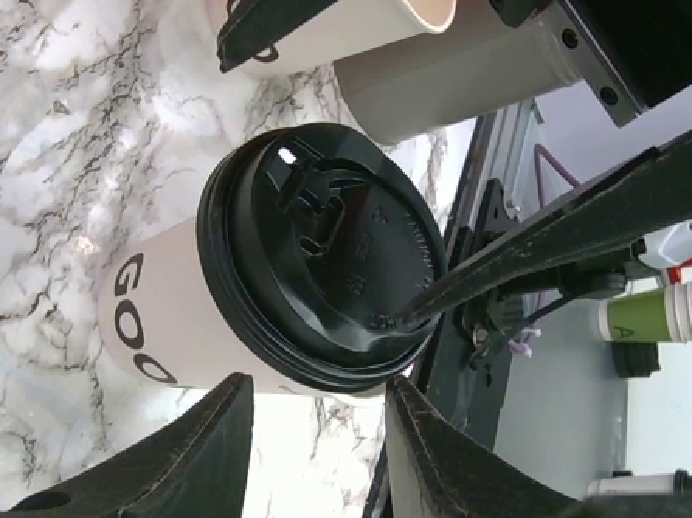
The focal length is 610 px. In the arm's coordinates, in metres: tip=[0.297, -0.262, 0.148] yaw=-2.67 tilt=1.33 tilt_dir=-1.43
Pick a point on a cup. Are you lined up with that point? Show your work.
Cup: pixel (311, 242)
Where the gripper would land if it went straight down: (46, 424)
Offset right in the image ≈ 0.012 m
Offset up in the image ≈ 0.046 m
Image right, in the arm's axes = (cos(yaw), sin(yaw)) = (cos(-2.67), sin(-2.67)) = (-0.891, -0.454)
Image up, in the arm's axes = (-sin(yaw), cos(yaw)) = (0.454, -0.891)
Move = offset right * image right + offset up * image up = 0.012 * (-0.891, -0.454) + 0.046 * (0.454, -0.891) = (0.010, -0.046) m
Target = tip + move = (0.297, -0.262) + (0.010, -0.046) = (0.307, -0.308) m
Distance to move = sqrt(0.010^2 + (-0.046)^2) = 0.047 m
Lined up (within 0.02 m)? 0.047 >= 0.02, so no
